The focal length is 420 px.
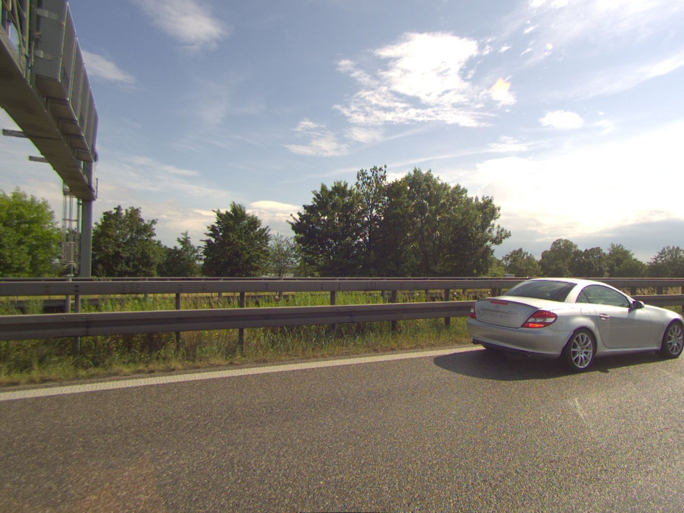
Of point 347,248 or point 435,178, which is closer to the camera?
point 347,248

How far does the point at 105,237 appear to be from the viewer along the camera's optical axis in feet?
122

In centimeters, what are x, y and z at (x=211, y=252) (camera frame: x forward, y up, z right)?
(3891, 38, -1191)

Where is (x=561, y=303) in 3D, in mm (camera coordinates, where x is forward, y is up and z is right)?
(5882, -644, 3099)

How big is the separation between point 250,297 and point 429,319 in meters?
4.00

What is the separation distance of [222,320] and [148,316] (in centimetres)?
102

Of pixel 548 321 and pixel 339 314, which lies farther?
pixel 339 314

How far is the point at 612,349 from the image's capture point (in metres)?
6.30

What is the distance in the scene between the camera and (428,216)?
37.6 metres

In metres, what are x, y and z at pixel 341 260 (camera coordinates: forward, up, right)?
(36.15, -0.34, 0.00)

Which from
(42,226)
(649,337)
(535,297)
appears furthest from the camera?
(42,226)

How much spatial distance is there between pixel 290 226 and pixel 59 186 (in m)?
16.3

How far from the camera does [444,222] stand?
42.1 m

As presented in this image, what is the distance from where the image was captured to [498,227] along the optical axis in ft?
135

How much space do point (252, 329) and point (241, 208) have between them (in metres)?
33.0

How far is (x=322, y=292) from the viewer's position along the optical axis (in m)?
8.67

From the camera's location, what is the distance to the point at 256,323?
671cm

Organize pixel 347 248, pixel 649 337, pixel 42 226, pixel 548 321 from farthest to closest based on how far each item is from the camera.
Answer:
pixel 42 226, pixel 347 248, pixel 649 337, pixel 548 321

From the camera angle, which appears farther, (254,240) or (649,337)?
(254,240)

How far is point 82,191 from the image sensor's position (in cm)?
2254

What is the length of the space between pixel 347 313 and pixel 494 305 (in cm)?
254

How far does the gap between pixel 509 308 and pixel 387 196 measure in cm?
3046

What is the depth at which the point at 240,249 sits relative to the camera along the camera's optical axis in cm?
3824
